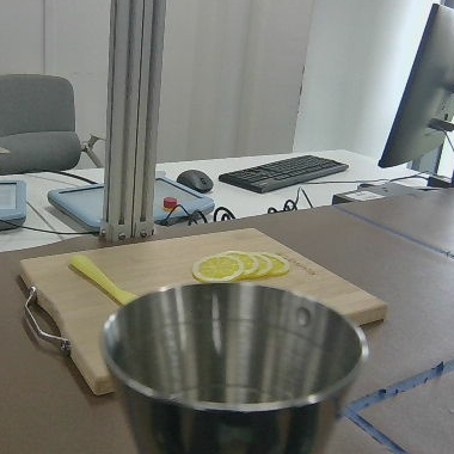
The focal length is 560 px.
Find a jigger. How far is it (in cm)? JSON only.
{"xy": [222, 421], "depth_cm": 16.7}
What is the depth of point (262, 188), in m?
1.368
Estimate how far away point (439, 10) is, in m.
1.004
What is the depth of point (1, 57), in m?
2.448
